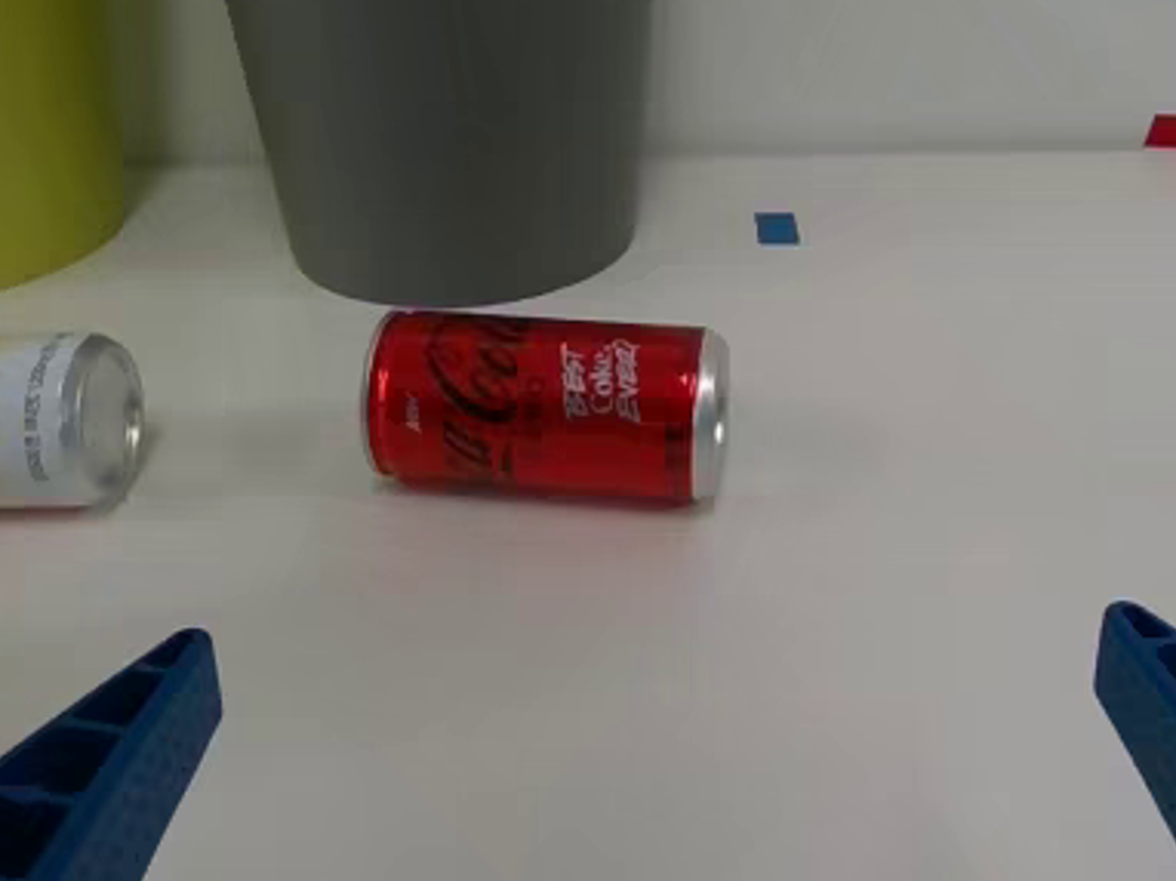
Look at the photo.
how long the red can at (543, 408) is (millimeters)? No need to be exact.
106 mm
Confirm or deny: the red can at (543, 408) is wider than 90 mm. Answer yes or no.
No
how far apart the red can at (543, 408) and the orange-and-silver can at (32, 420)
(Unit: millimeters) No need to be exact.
144 mm
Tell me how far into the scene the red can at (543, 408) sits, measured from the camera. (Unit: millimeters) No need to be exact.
349 mm
